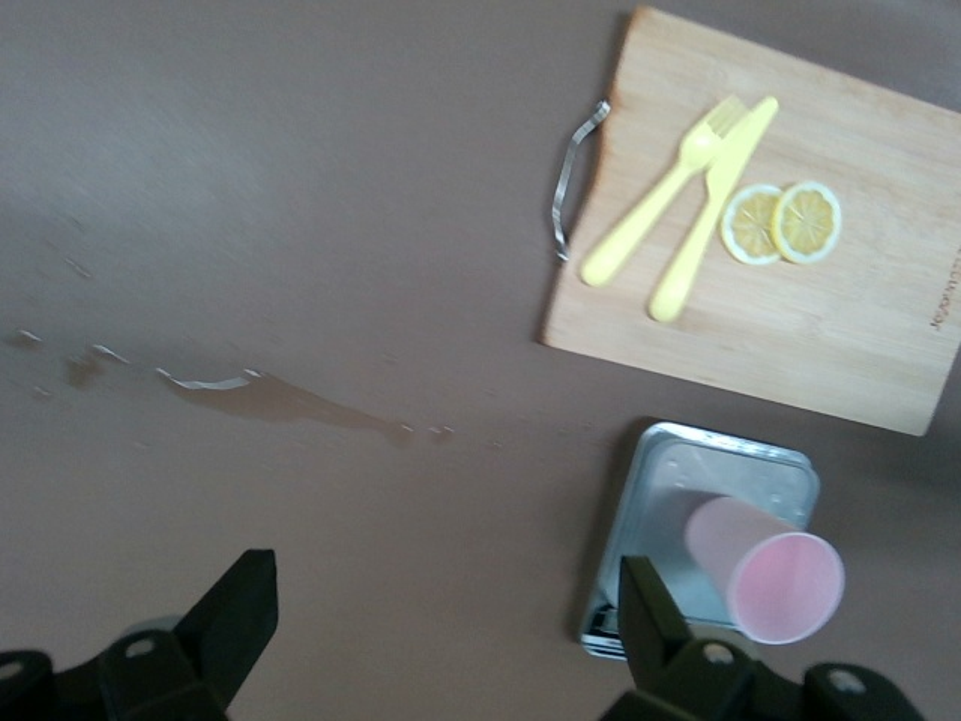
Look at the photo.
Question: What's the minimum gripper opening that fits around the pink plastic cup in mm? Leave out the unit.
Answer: 70

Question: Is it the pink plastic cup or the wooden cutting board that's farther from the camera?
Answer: wooden cutting board

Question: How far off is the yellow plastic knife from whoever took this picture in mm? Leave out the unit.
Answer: 423

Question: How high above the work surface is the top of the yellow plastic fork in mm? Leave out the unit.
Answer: 20

